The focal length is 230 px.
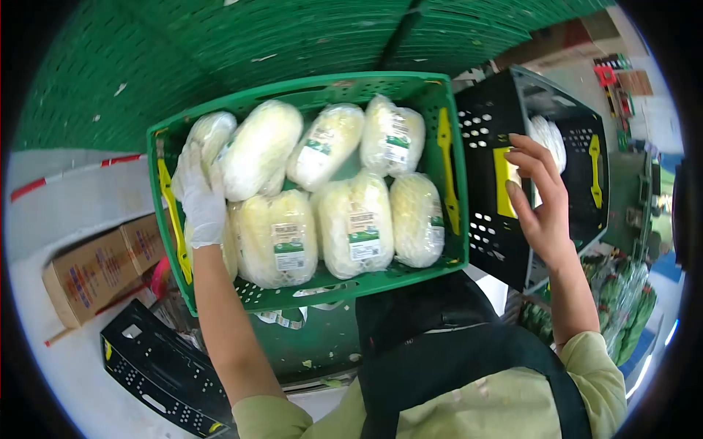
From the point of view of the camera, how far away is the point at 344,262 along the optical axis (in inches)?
16.07

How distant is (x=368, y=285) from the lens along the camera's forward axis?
43.1 centimetres

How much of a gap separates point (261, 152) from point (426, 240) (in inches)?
12.82

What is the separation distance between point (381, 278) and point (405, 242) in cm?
8.9

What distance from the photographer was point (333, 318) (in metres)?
1.282

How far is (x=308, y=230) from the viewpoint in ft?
1.425

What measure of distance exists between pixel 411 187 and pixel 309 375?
1.673m

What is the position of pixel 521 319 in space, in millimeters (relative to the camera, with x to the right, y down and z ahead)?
(1592, 957, 1431)

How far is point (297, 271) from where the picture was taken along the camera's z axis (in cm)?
41.3

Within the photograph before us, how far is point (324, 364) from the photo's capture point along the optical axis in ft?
4.471

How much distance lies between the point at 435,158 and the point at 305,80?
0.325 meters

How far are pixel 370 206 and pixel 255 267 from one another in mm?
243

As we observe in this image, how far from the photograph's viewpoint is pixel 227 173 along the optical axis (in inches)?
13.38

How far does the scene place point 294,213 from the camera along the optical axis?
0.409 metres

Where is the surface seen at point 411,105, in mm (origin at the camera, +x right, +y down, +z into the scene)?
(165, -288, 523)

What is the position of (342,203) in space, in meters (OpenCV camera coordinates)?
(-0.010, -0.020, 0.392)

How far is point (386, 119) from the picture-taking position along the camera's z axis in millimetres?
468

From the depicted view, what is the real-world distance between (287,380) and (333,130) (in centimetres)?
178.2
